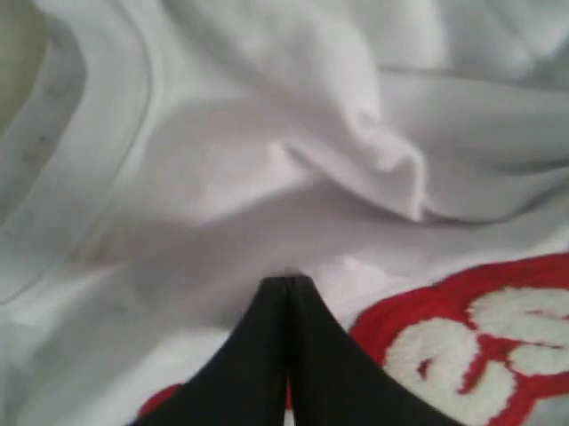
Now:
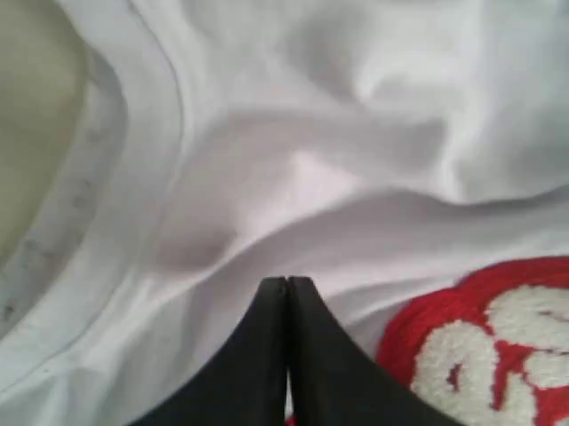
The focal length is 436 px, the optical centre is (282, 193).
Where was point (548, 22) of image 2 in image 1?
out of view
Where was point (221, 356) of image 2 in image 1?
on the gripper
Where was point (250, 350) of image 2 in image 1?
on the gripper
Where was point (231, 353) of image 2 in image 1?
on the gripper
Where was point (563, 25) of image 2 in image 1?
out of view
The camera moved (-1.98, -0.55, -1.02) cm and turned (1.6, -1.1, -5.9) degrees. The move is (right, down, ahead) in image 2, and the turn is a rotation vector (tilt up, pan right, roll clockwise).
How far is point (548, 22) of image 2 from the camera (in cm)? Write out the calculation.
Same point in image 1: out of view, so can't triangulate
Estimated depth ~ 12.8 cm
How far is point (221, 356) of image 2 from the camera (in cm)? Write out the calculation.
Same point in image 1: it moves with the camera, so can't triangulate
Estimated depth ~ 7.9 cm
